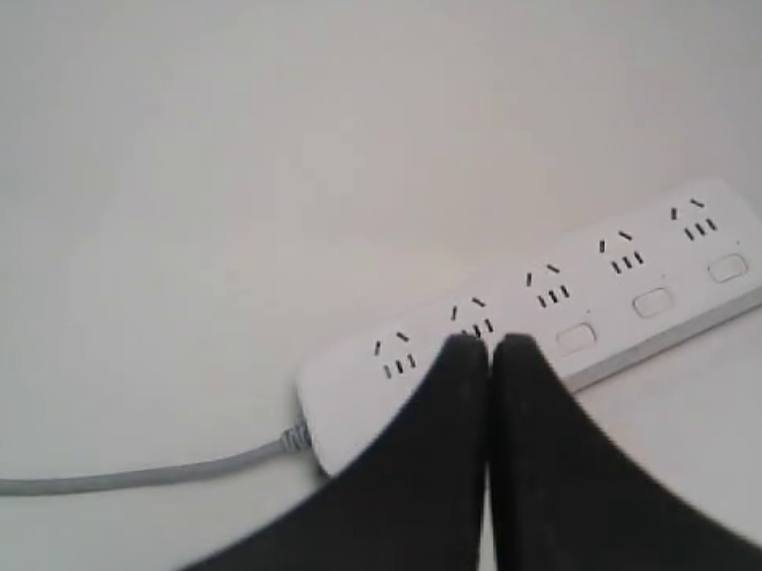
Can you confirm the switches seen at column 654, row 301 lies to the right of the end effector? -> yes
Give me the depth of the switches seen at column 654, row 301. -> 0.392 m
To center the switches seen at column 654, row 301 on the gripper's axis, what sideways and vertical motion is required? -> 0.089 m right, 0.106 m down
